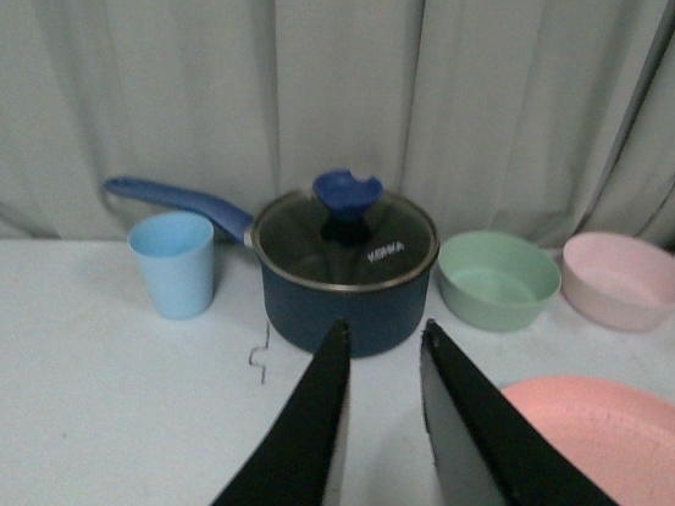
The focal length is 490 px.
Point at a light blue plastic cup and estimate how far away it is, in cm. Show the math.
Location: (170, 244)
Endpoints: (170, 212), (170, 318)
Apparent span = 318 - 212 = 106 px
Physical span ~ 10.2 cm
Depth = focal length * physical span / apparent span = 490 * 10.2 / 106 = 47.2 cm
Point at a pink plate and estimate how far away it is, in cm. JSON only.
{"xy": [645, 450], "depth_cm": 34.9}
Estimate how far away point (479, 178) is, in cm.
50.0
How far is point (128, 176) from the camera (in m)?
0.503
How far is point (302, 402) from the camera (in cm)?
7.4
